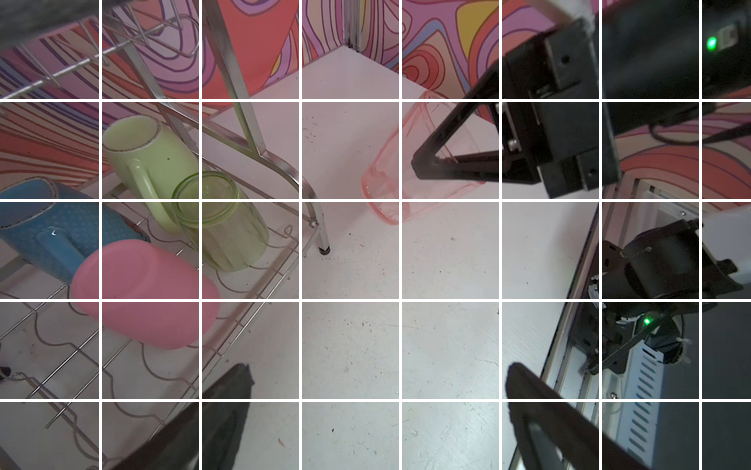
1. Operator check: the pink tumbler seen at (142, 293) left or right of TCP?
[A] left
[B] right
A
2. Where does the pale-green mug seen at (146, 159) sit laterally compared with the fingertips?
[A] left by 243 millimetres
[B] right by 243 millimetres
A
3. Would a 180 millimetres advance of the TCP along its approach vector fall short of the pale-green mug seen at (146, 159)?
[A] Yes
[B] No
A
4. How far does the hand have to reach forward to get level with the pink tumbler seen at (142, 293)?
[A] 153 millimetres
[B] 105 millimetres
B
